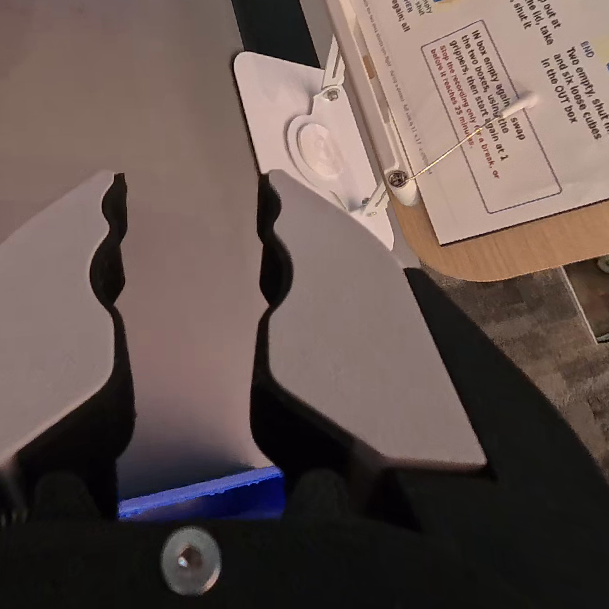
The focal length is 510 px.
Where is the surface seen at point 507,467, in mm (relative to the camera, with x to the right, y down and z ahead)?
(23, 19, 74)

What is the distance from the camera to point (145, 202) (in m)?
0.370

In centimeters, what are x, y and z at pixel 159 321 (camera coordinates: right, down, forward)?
(-10.6, 1.1, 35.9)

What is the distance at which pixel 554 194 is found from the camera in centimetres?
33.4

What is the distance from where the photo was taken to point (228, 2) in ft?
1.620

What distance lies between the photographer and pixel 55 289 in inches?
3.27

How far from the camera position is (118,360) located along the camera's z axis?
0.249 feet

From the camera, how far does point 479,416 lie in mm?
79

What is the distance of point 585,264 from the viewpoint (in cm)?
289.4

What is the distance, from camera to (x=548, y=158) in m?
0.332

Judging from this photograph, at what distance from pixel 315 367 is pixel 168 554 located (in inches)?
1.31

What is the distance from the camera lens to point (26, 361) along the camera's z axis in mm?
72

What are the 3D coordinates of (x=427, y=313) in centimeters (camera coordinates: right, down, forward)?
(1.9, 0.0, 9.2)
